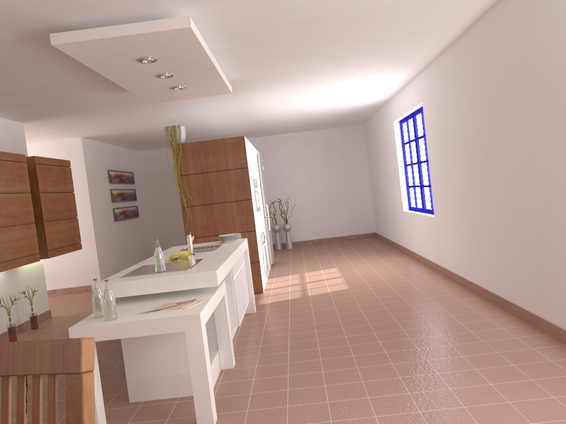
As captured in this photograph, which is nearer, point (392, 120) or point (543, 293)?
point (543, 293)

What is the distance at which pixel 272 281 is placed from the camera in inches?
272

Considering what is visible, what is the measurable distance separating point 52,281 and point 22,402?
7.95m

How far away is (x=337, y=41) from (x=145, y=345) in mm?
2935

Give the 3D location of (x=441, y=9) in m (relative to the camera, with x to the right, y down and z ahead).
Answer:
(1.21, -1.55, 3.76)

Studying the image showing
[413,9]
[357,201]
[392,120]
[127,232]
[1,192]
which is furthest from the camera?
[357,201]

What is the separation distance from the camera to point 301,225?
35.7 feet

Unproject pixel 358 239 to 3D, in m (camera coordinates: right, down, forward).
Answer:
(1.64, 0.61, 10.69)

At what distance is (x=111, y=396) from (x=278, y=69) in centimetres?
339

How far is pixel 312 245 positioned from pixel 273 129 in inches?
104

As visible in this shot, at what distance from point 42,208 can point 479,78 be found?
485 centimetres

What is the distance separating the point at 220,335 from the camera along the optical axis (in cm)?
362

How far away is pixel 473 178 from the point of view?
4676mm

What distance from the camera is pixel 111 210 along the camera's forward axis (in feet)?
29.0

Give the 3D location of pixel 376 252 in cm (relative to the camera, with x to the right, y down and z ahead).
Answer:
(163, 71, 851)

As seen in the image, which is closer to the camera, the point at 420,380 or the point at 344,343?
the point at 420,380

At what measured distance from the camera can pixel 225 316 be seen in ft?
11.8

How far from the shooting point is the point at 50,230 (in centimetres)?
581

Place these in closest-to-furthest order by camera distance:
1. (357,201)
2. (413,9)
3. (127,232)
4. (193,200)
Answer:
1. (413,9)
2. (193,200)
3. (127,232)
4. (357,201)

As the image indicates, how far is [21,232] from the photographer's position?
5202 millimetres

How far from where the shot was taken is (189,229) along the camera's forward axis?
6.20m

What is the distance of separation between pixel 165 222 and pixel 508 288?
816 centimetres
